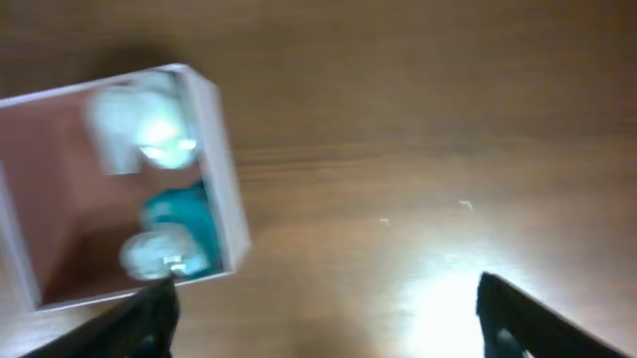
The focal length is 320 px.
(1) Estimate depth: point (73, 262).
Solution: about 35.7cm
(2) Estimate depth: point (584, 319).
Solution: about 40.5cm
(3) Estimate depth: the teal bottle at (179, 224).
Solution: about 25.5cm
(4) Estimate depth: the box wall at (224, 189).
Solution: about 32.5cm
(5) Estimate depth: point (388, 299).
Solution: about 39.6cm
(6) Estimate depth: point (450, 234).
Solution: about 39.0cm
